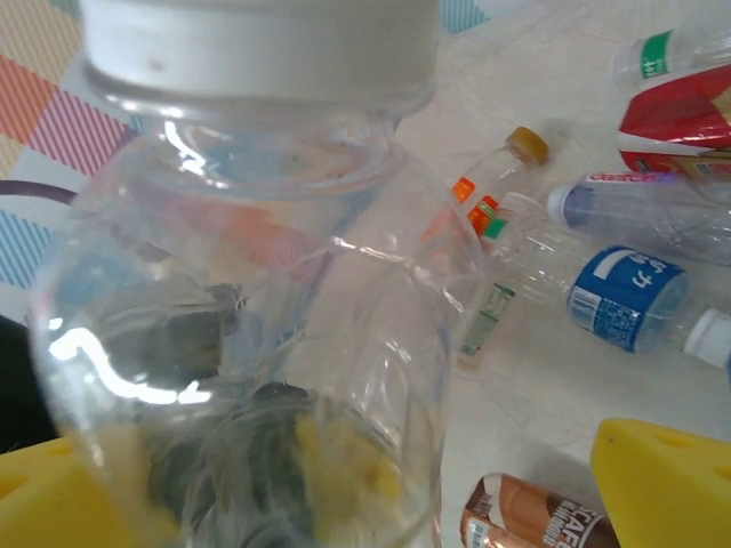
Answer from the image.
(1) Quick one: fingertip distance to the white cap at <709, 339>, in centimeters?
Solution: Estimated at 25.6 centimeters.
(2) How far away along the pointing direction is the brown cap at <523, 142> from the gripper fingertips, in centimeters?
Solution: Looks like 37.1 centimeters.
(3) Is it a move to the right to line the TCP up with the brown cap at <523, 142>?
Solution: Yes
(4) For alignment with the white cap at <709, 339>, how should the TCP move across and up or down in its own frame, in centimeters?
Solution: It's 19.8 centimeters right and 7.3 centimeters down in the gripper's frame.
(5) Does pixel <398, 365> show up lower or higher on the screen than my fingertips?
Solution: Pixel <398, 365> is higher in the photo.
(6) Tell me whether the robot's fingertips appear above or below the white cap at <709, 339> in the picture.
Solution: In the picture, the robot's fingertips are below the white cap at <709, 339>.
